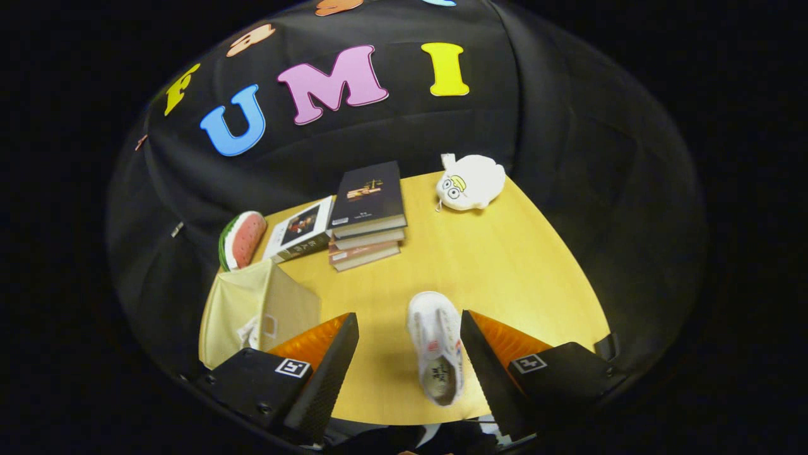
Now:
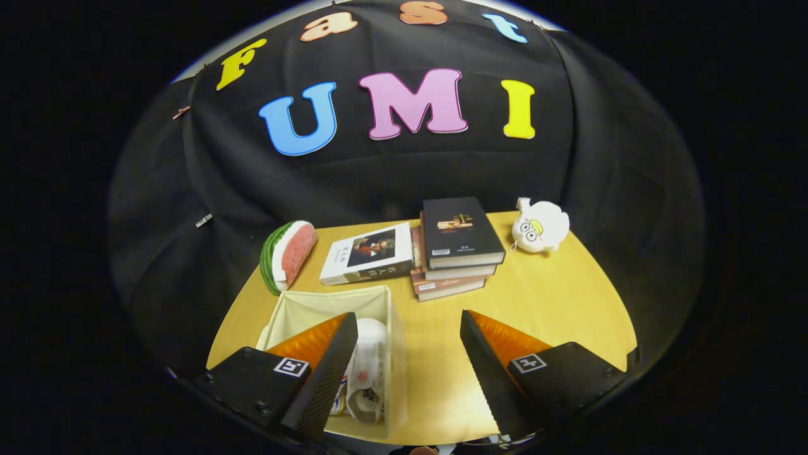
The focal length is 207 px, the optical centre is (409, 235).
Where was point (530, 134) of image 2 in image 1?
[463, 90]
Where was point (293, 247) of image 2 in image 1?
[241, 236]
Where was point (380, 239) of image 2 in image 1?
[307, 216]
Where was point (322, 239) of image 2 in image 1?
[270, 224]
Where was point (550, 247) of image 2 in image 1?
[478, 203]
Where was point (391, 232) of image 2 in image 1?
[316, 208]
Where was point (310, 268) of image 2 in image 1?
[258, 253]
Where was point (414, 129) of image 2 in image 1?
[335, 107]
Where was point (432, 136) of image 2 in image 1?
[354, 110]
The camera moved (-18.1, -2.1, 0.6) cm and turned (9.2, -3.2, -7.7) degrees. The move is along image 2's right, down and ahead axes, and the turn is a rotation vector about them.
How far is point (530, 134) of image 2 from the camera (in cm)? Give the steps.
Match in image 1: (463, 90)
Lens distortion: too large to triangulate
Estimated depth ≈ 63.9 cm
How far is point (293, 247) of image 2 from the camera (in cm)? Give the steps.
Match in image 1: (241, 236)
Lens distortion: too large to triangulate
Estimated depth ≈ 56.1 cm
